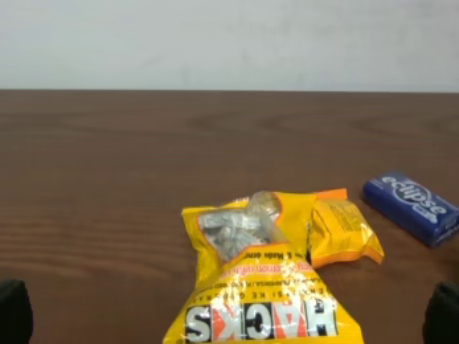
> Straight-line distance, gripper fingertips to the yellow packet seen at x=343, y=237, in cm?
about 23.8 centimetres
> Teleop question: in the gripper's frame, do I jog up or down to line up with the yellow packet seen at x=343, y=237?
down
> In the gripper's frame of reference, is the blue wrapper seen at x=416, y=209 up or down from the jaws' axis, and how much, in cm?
down: 12.2 centimetres
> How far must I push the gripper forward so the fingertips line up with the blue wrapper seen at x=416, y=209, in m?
about 0.220 metres
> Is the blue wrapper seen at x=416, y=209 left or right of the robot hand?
right
